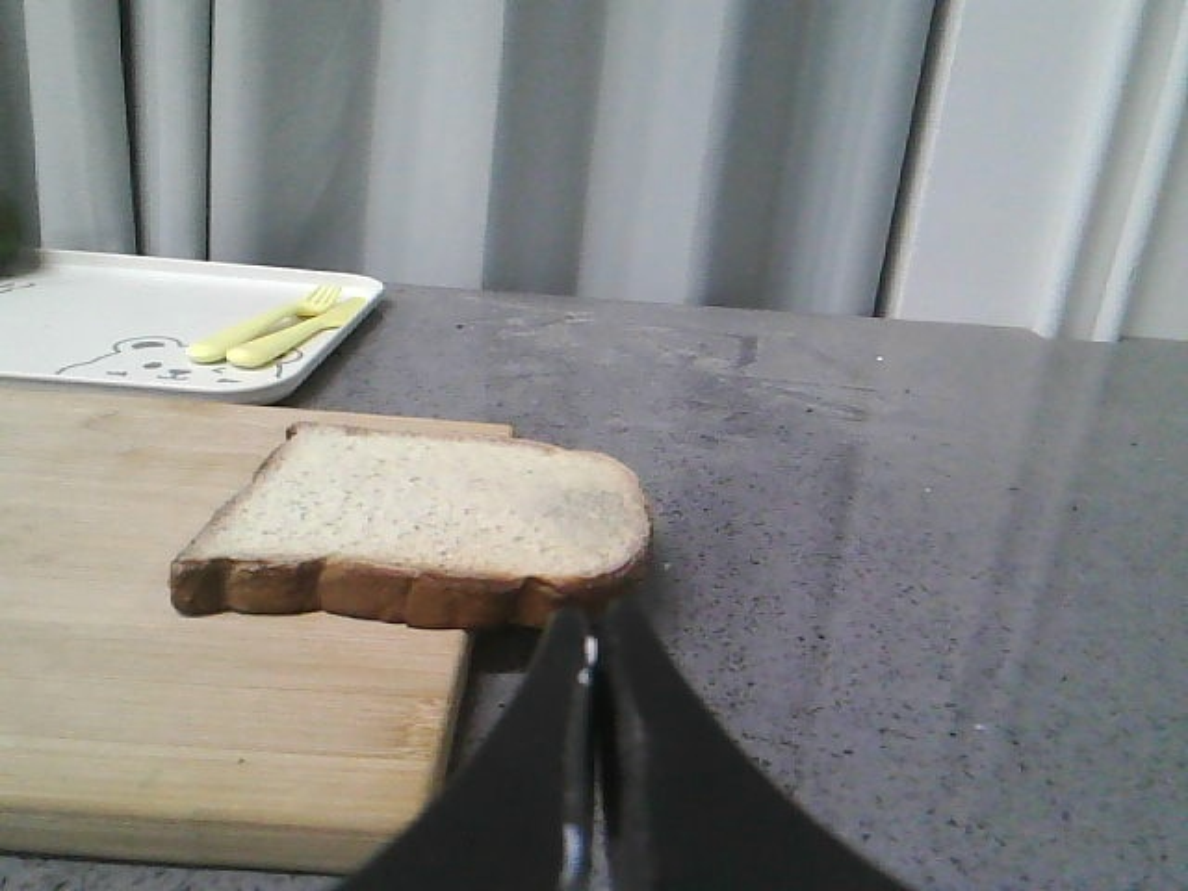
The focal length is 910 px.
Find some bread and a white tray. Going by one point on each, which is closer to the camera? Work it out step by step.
Bread: pixel (431, 526), depth ≈ 29.2 cm
White tray: pixel (112, 316), depth ≈ 58.1 cm
Compare the depths: 29.2 < 58.1
Closer to the camera: bread
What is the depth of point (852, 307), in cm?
75.3
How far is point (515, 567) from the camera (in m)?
0.274
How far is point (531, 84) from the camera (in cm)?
70.9
